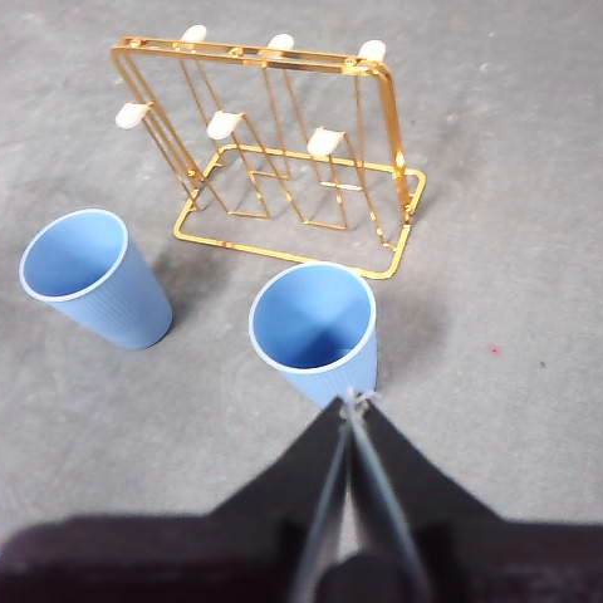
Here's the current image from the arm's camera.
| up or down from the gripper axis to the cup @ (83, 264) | Down. |
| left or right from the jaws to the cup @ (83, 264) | Left. |
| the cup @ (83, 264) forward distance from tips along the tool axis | 33.6 centimeters. |
